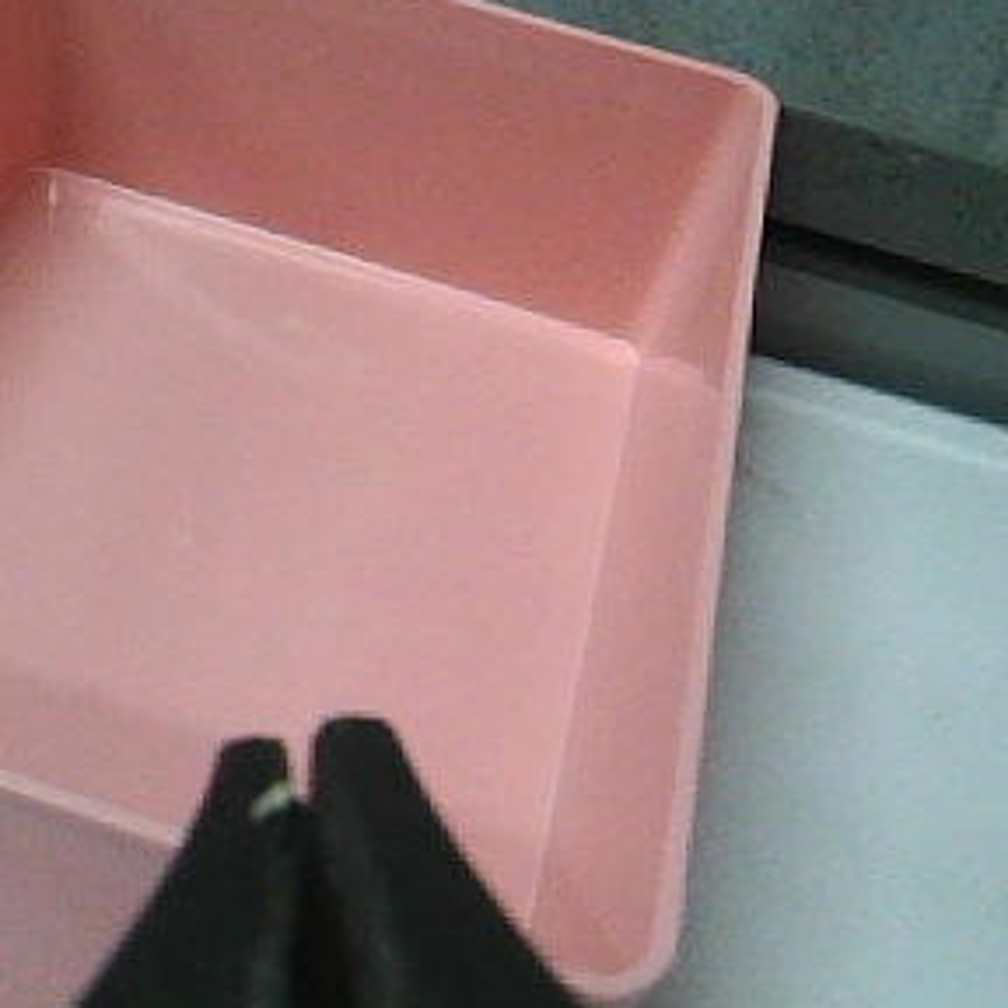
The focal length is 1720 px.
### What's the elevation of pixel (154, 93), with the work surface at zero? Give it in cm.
4.5

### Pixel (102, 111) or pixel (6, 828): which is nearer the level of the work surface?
pixel (102, 111)

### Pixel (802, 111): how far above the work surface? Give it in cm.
9.4

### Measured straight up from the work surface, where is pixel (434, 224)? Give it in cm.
2.6

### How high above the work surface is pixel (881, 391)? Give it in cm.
0.0

